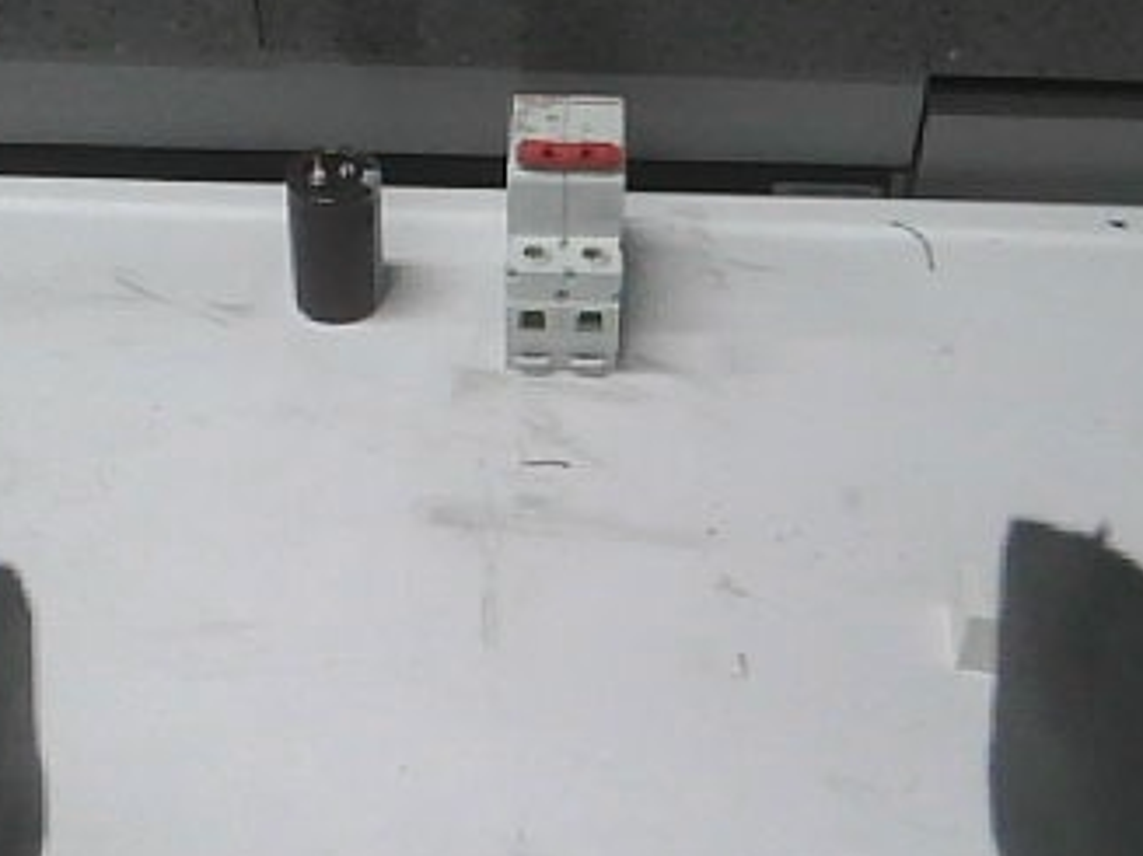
Edge to edge, how wide is the dark cylinder?
27 mm
Tell me the actual length of the dark cylinder.
58 mm
